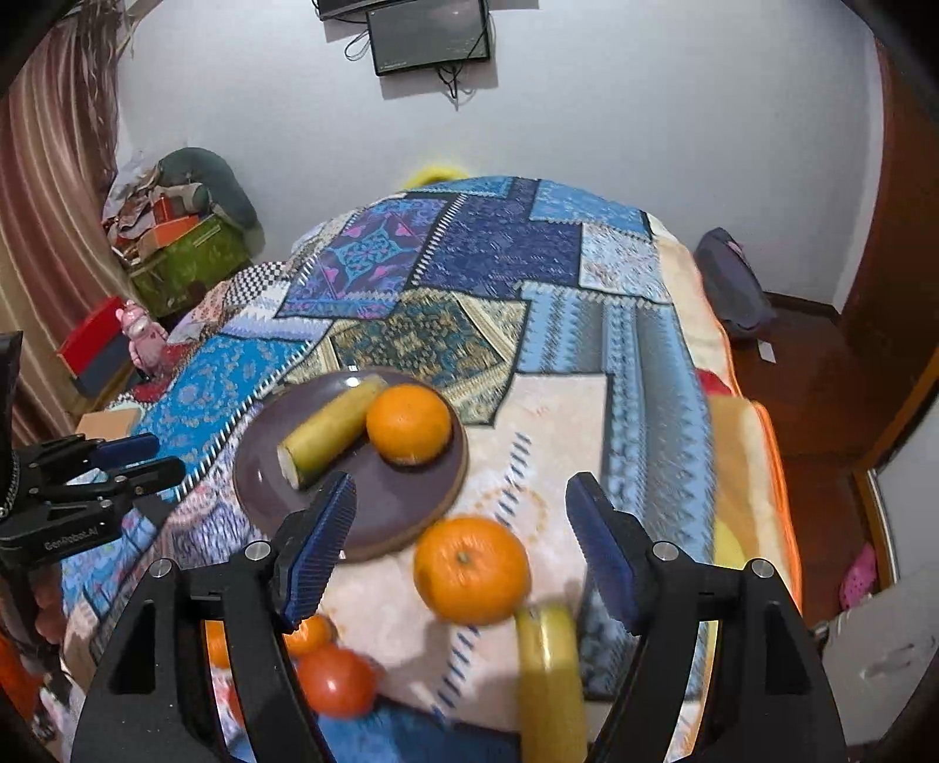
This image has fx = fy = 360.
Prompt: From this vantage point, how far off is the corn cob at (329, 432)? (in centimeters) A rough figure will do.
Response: 26 cm

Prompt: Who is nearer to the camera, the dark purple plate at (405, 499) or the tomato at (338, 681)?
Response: the tomato

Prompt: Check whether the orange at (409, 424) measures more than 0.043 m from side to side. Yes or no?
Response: yes

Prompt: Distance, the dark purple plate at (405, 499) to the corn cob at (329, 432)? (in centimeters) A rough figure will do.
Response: 8 cm

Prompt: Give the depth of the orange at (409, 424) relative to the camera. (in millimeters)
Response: 260 mm

